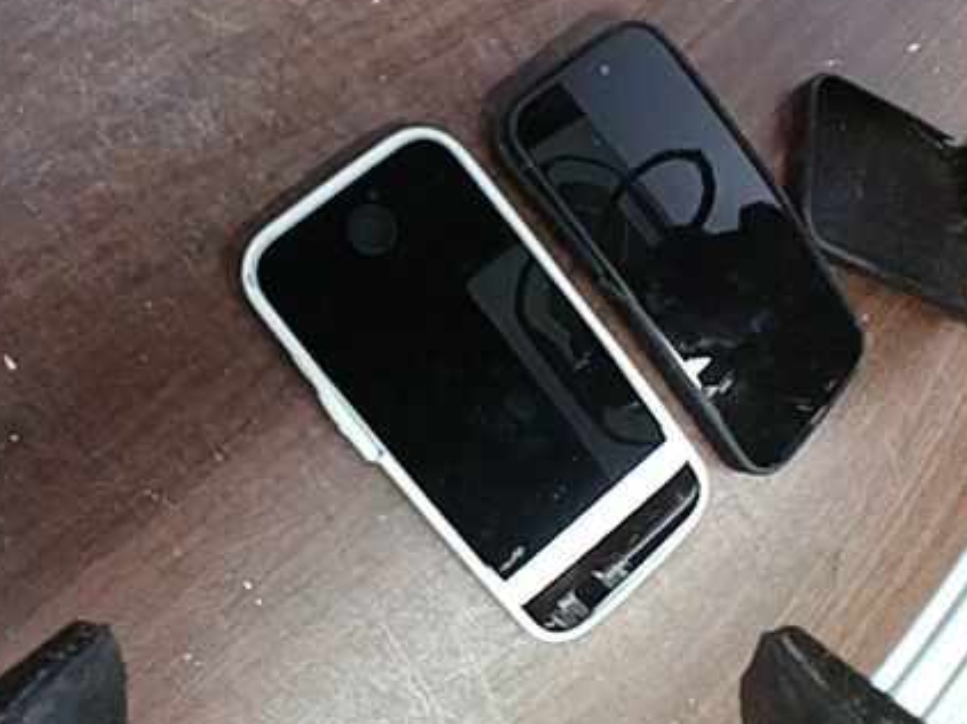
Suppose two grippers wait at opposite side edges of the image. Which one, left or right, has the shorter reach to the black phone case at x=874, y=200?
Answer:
Right.
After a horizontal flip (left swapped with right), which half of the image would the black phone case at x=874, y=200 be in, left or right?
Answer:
Left.
